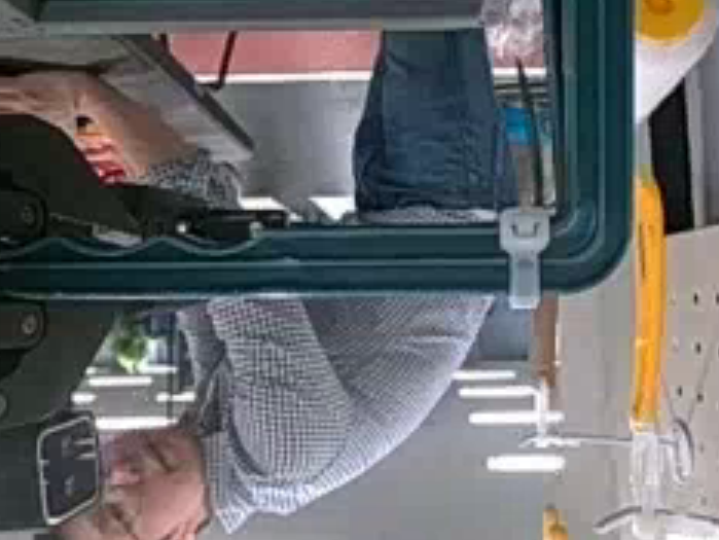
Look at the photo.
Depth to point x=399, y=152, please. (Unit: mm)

1048mm

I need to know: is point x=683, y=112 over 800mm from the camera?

no

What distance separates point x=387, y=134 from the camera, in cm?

106.7cm

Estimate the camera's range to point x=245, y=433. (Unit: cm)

88.3cm

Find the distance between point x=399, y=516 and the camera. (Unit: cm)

379.8cm

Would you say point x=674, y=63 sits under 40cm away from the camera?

yes

